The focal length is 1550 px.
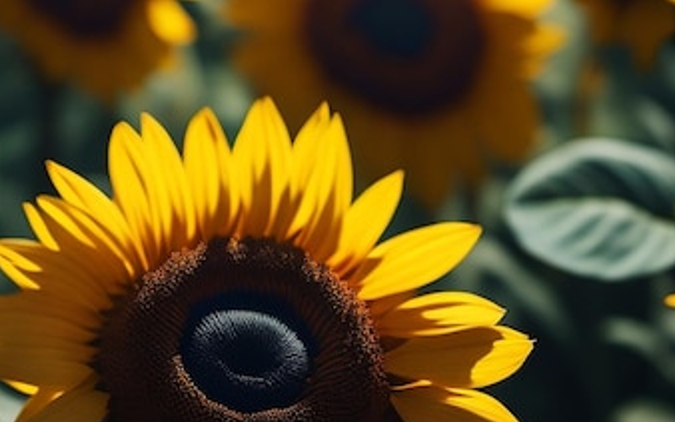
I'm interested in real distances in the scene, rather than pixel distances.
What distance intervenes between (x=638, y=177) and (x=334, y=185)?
0.20 meters

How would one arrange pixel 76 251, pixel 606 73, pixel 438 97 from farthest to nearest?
pixel 606 73, pixel 438 97, pixel 76 251

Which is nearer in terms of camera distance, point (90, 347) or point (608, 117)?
point (90, 347)

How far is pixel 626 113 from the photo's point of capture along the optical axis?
930 millimetres

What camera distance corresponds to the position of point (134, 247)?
0.56m

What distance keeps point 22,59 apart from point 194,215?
1.04ft

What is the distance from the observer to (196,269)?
0.56 metres

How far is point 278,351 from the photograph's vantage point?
56cm

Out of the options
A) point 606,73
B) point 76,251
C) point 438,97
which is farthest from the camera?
point 606,73

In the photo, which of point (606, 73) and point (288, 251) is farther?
point (606, 73)

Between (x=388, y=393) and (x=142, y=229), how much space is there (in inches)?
4.2

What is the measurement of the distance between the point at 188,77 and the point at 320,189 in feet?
1.22

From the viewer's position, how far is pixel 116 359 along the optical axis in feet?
1.76

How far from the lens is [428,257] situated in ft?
1.81

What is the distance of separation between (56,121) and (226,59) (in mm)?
143

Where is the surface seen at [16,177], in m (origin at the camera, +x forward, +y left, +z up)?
(0.88, 0.18, 0.02)

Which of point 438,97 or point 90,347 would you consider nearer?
point 90,347

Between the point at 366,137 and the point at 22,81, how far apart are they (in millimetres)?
266

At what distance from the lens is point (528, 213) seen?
0.69 meters

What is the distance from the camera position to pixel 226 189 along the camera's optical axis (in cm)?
57

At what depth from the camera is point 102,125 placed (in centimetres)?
90

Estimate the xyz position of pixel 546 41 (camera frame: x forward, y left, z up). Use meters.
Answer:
(0.78, -0.10, 0.08)

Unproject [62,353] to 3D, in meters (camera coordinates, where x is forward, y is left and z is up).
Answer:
(0.53, 0.09, -0.05)
